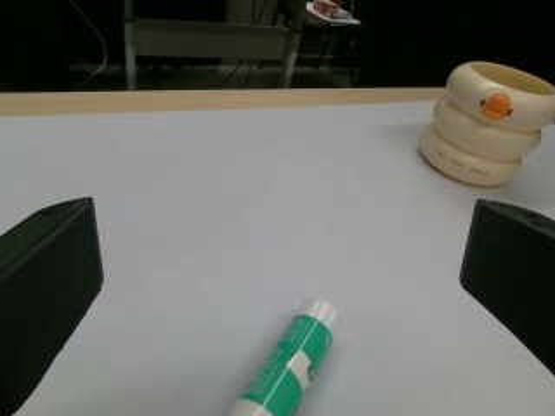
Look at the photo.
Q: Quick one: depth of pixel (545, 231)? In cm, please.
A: The depth is 7.7 centimetres.
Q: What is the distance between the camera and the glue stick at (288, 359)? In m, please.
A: Close to 0.184 metres.
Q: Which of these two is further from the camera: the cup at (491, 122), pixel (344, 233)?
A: I think the cup at (491, 122).
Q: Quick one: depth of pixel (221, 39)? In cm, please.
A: Around 159.9 centimetres.
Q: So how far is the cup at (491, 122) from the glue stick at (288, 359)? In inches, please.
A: Roughly 11.7 inches in a straight line.
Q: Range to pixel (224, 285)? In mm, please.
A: 241 millimetres.
